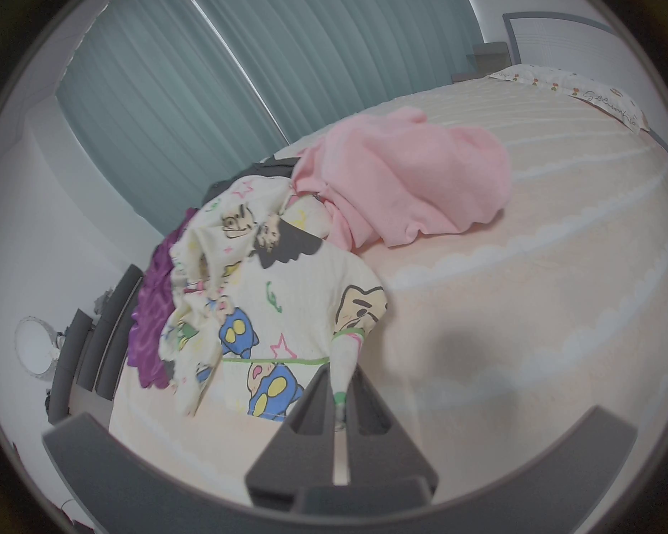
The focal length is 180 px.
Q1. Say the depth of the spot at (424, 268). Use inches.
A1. 4.8

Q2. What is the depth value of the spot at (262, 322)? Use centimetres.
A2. 11.8

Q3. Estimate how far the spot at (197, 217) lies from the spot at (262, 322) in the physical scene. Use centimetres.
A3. 15.9

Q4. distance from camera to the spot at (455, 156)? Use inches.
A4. 3.8

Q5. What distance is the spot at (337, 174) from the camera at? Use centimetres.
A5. 12.8

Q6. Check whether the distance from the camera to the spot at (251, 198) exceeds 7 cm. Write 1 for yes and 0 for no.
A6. 1

